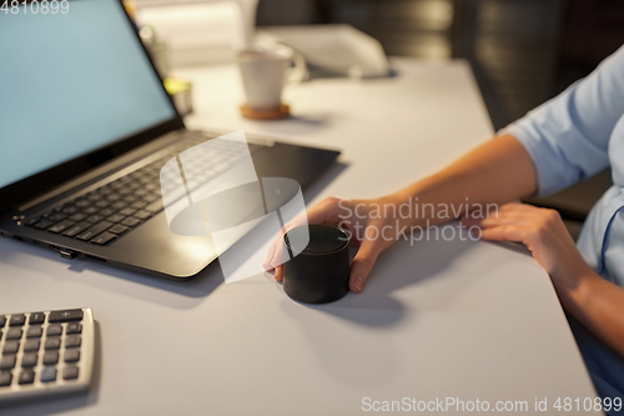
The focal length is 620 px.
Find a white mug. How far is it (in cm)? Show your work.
Pixel: (268, 75)
Edges: (246, 96), (293, 51)
Size in the image = sqrt((293 - 246)^2 + (96 - 51)^2) = 65 px
True size: about 10.7 cm
Depth = focal length * true size / size in the image = 620 * 10.7 / 65 = 102.1 cm
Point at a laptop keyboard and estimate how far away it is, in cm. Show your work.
Pixel: (120, 200)
Edges: (25, 225), (262, 145)
Size in the image = sqrt((262 - 25)^2 + (225 - 145)^2) = 250 px
True size: about 25.7 cm
Depth = focal length * true size / size in the image = 620 * 25.7 / 250 = 63.7 cm
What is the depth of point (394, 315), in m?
0.54
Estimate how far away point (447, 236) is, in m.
0.65
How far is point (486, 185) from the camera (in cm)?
71.6
